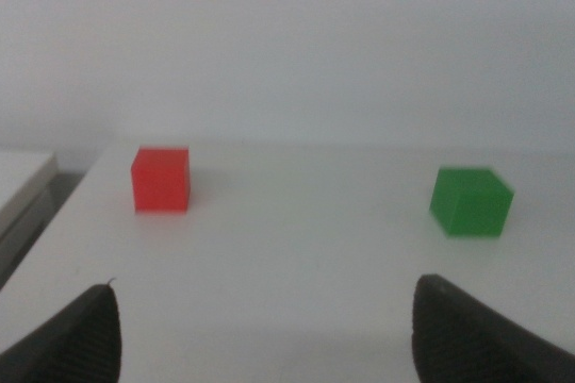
<question>Putting the red cube at x=161, y=186 and the green cube at x=471, y=195 in a lunchbox without changing their sideways order in the image, on which side does the red cube at x=161, y=186 end up: left or right?</question>
<answer>Left.</answer>
<question>If the centre marker had to be moved to sit on the red cube at x=161, y=186, should the marker go left or right?</question>
<answer>Left.</answer>
